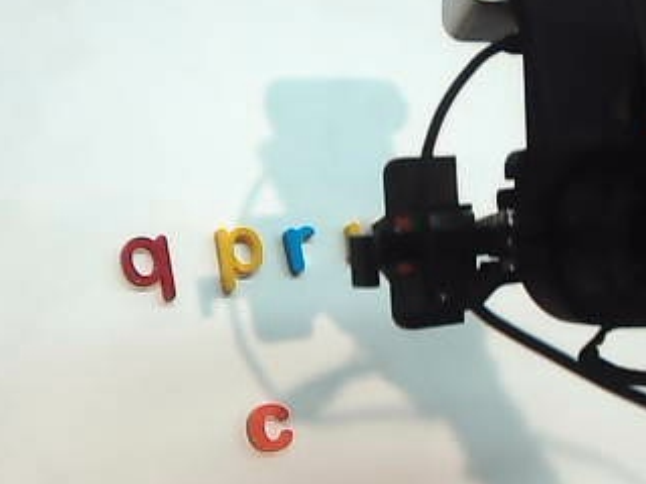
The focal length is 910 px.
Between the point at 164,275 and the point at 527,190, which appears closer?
the point at 527,190

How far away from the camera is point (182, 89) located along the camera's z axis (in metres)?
0.478

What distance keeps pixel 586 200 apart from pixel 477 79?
287mm

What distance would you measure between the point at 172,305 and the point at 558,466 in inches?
9.29

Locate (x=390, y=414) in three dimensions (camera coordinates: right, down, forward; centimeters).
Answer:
(3.6, 9.1, 47.5)

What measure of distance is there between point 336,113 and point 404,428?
0.176 metres

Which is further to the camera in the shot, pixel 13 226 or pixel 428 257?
pixel 13 226

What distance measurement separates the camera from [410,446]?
18.67 inches

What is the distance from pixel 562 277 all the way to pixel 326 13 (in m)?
0.280

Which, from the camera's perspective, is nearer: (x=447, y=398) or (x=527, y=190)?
(x=527, y=190)

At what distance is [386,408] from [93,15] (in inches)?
9.68

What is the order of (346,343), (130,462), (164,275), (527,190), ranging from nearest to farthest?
(527,190) → (130,462) → (164,275) → (346,343)

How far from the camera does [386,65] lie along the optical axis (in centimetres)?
53.3

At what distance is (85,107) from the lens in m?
0.455

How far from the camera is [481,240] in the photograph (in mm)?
309

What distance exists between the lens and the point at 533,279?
11.98 inches

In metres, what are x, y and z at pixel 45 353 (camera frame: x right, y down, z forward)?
(-0.125, 0.051, 0.416)

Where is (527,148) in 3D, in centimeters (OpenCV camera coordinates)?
(6.8, -3.1, 30.6)

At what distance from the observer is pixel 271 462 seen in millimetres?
443

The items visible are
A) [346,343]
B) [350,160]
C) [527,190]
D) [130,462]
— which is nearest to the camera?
[527,190]

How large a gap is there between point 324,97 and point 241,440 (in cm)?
19.3

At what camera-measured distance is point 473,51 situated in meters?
0.560

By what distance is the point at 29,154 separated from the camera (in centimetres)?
43.9
